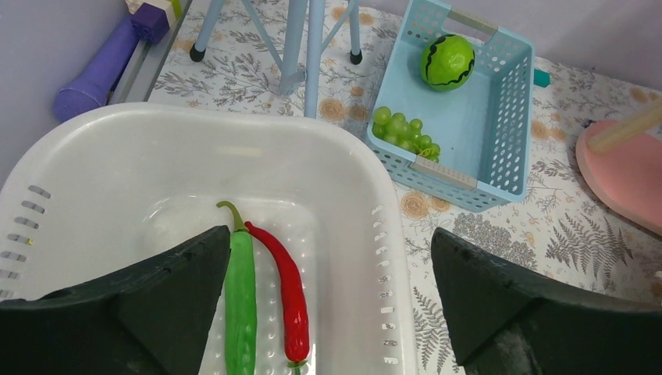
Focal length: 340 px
- How far across, left or right, is the white basin at column 117, row 172 from the jaws? Roughly is fine.
- left 19 cm
- What is the remaining forward travel for the fingers to reach the white basin at column 117, row 172? Roughly is fine.
- 13 cm
